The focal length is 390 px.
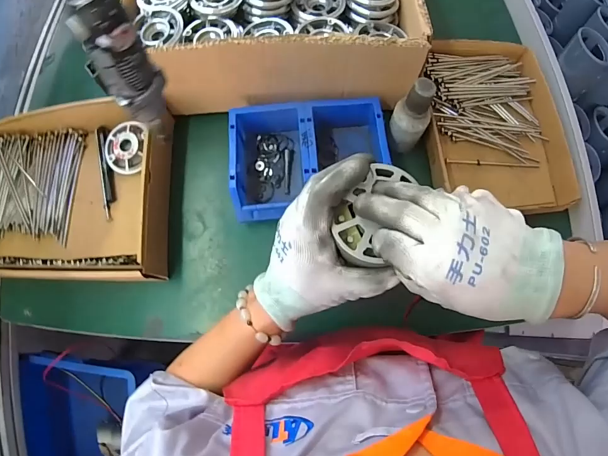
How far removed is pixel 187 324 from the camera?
54.5 cm

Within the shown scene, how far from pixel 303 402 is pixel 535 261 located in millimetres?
192

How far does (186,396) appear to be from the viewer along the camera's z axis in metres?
0.339

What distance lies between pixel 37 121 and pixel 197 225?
34.9 centimetres

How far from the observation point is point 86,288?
1.731 ft

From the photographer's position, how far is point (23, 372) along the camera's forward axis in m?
0.563

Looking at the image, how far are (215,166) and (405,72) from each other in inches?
12.40

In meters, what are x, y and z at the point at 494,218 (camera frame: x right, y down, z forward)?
(0.118, -0.005, 0.220)

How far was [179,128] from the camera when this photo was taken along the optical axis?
589 millimetres

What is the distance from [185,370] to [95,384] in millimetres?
547

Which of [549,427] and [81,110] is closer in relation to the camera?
[549,427]

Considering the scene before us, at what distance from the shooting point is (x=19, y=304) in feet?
1.727

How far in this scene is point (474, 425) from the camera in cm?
22.6

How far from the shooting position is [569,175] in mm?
516

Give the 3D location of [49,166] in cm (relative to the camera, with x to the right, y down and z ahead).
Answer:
(-41.7, -9.7, 53.2)

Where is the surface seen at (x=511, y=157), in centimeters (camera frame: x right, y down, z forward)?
(34.0, -11.1, 55.9)

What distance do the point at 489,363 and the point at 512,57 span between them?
1.835 feet

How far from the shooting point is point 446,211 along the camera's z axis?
23.3 cm

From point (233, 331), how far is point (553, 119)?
596mm
